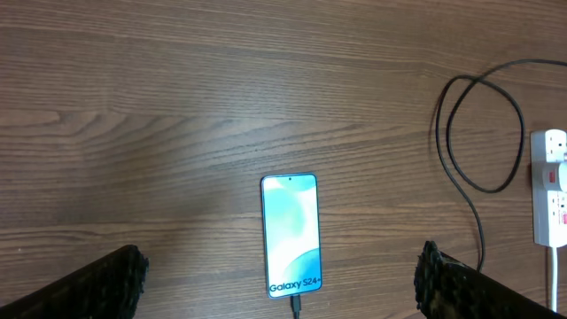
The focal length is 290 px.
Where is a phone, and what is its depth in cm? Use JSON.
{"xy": [290, 206], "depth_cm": 37.5}
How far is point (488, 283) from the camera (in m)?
0.069
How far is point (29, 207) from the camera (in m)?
0.300
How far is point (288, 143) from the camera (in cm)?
38.5
